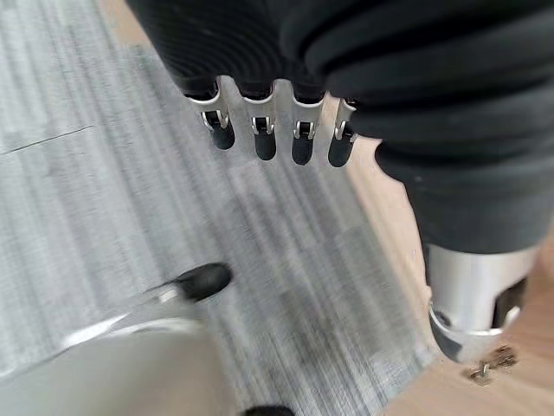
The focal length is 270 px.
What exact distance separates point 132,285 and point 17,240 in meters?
0.238

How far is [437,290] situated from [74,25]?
90.9 centimetres

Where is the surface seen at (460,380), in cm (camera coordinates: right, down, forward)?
(33.8, 30.4, 52.5)

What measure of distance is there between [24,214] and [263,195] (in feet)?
1.594

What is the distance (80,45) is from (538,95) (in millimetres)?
868

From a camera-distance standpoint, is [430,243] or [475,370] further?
[475,370]

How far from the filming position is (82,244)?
0.554 metres

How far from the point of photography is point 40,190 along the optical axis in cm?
55.8

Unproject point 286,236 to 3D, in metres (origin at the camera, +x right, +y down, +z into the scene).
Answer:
(0.006, 0.032, 0.634)

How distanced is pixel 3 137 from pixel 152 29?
0.752 metres

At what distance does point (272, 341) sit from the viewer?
0.585 meters

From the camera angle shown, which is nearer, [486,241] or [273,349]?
[486,241]

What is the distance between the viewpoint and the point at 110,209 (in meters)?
0.574

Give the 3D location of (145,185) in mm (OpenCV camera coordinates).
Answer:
(-303, -81, 596)

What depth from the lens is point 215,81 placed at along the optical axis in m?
0.125

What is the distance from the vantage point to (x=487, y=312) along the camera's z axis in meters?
0.070

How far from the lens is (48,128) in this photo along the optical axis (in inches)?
22.91

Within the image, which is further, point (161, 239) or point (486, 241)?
point (161, 239)

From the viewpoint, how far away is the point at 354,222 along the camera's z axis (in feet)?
2.210

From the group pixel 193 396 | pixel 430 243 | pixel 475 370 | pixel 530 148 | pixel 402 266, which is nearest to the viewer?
pixel 530 148

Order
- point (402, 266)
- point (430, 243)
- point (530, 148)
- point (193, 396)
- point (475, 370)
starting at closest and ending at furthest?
point (530, 148)
point (430, 243)
point (193, 396)
point (475, 370)
point (402, 266)

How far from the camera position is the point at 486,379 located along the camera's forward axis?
489 mm

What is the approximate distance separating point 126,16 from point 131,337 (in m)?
0.630
